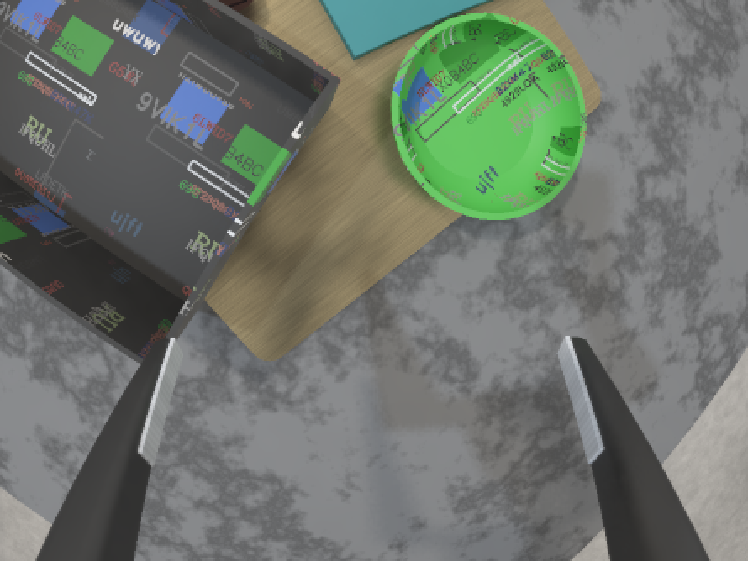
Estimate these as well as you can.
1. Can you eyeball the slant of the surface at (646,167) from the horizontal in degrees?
0
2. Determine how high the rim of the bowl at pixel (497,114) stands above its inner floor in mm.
27
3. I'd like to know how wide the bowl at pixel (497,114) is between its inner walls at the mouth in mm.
104
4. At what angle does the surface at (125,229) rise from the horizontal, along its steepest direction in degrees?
0
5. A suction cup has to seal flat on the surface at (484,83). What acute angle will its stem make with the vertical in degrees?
0
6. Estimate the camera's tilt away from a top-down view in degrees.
16
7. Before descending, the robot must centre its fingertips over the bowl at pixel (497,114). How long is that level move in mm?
110
